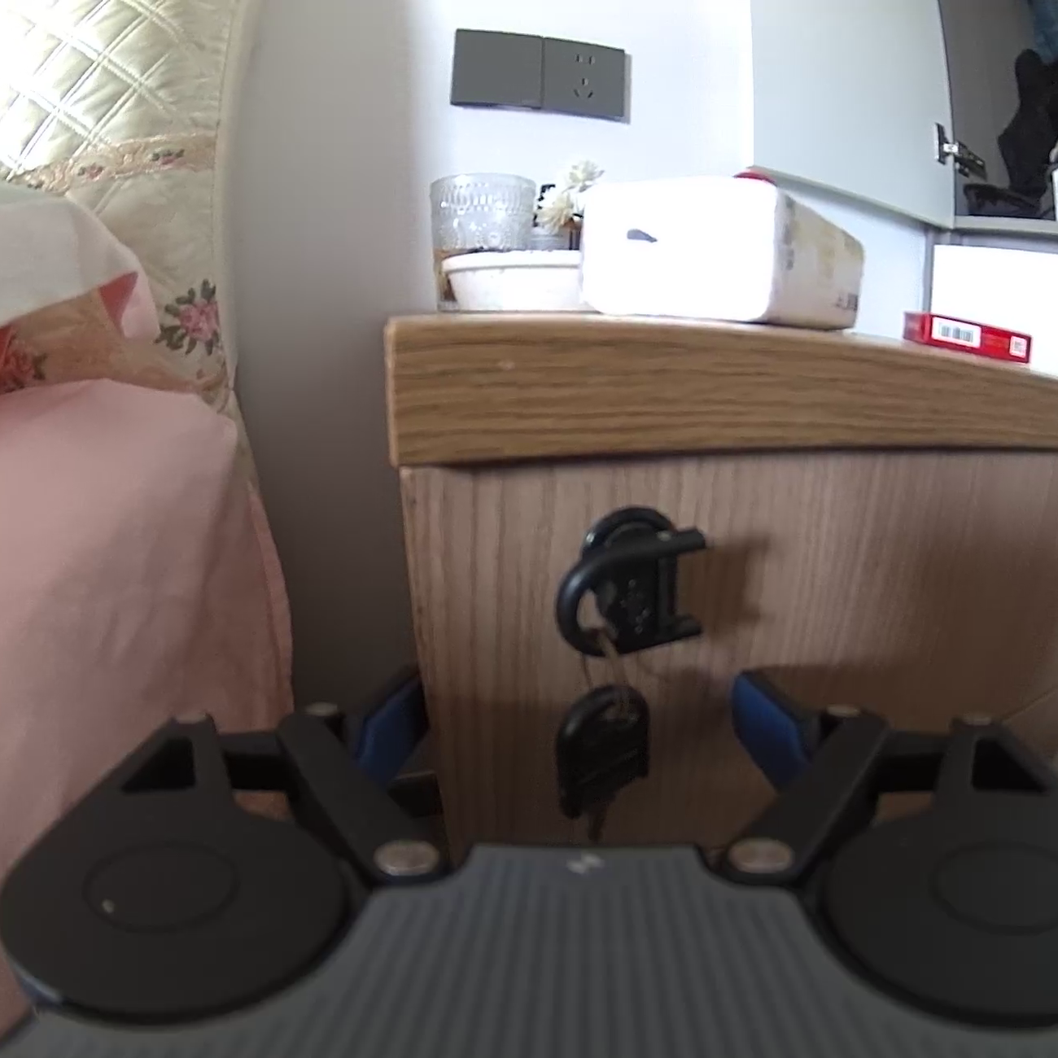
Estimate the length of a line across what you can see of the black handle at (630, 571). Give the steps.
Real size: about 3.1 cm
Opposite edges: (625, 654), (635, 506)
Size in the image = sqrt((635 - 625)^2 + (654 - 506)^2) = 148 px
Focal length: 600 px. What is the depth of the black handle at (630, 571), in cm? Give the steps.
Distance = focal length * real size / size in the image = 600 * 3.1 / 148 = 12.6 cm
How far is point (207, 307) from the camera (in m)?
0.339
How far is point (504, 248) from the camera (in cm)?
38.1
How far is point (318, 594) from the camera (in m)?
0.554
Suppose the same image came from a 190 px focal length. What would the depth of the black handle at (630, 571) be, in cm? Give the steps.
Distance = focal length * real size / size in the image = 190 * 3.1 / 148 = 4.0 cm
